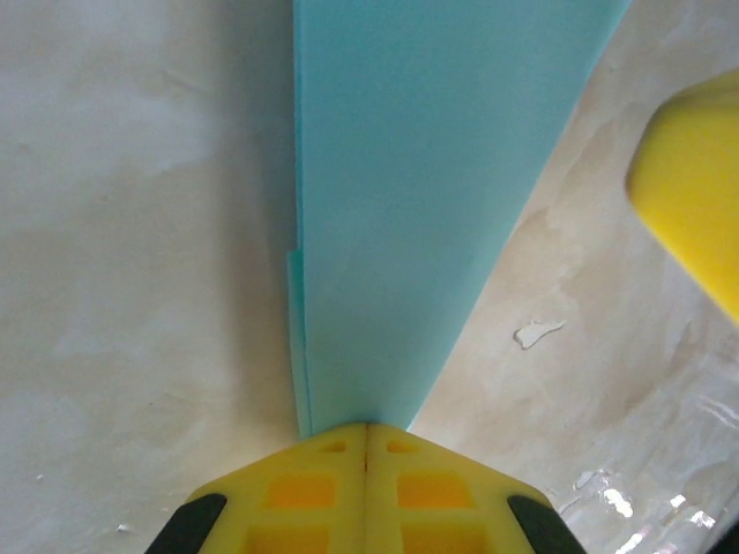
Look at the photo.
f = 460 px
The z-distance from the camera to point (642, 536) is 19.1 cm.
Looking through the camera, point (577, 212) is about 10.2 cm away.
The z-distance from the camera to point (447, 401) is 10.3 cm.
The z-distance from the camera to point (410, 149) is 7.5 cm.
